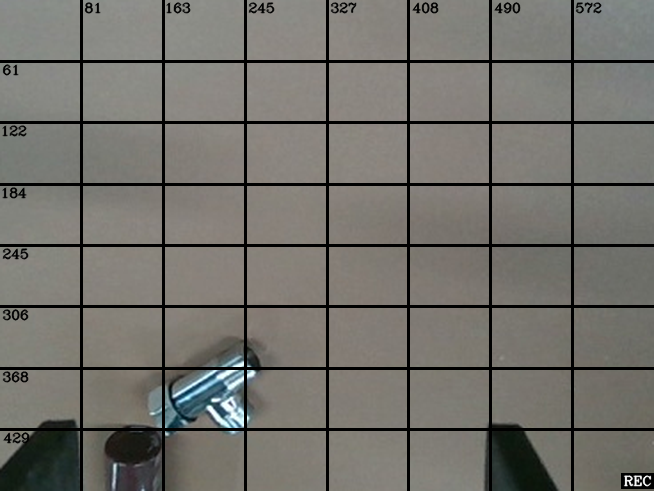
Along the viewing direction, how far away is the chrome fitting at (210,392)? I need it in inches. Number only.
13.6
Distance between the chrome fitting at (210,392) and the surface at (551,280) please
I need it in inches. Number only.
6.9
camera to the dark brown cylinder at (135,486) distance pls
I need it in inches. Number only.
14.3
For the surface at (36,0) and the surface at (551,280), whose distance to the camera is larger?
surface at (551,280)
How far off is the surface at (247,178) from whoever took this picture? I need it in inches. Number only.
12.6
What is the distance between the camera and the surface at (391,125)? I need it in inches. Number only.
12.1
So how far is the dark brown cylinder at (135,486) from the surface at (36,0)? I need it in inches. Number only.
9.5
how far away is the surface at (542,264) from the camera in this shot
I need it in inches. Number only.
13.1
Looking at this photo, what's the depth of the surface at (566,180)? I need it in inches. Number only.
12.4
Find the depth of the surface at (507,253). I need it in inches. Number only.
13.1
